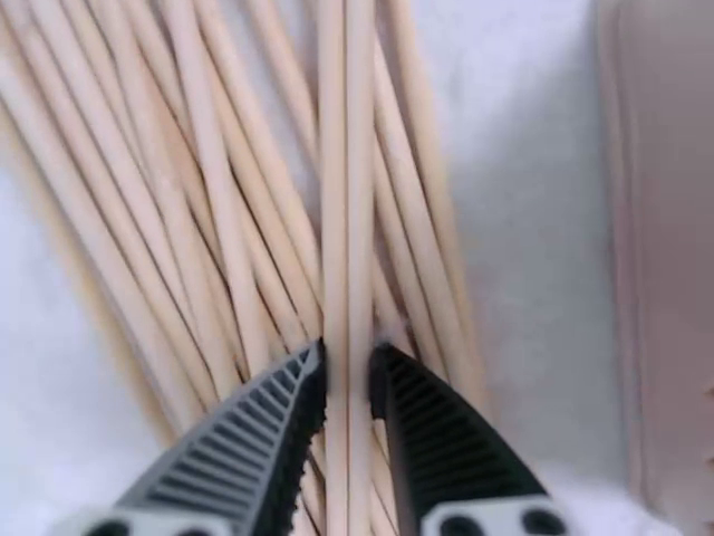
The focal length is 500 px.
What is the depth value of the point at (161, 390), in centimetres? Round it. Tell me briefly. 13 cm.
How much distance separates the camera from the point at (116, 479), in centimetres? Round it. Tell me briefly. It's 14 cm away.
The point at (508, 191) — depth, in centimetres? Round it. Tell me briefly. Somewhere near 11 cm.
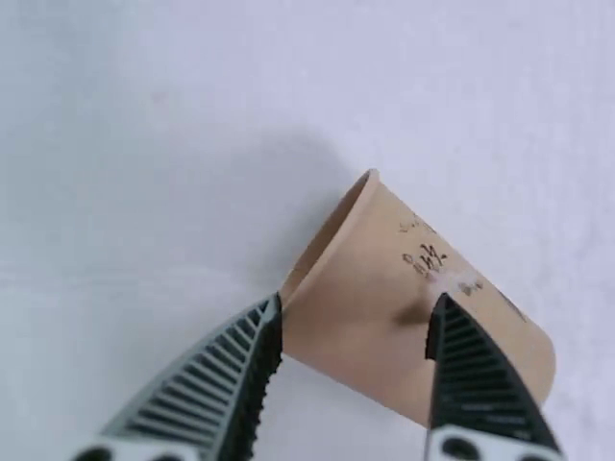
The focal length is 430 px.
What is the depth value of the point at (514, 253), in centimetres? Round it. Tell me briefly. 18 cm.
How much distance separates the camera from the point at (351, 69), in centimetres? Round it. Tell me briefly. It's 18 cm away.
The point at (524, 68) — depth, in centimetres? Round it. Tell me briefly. Somewhere near 17 cm.
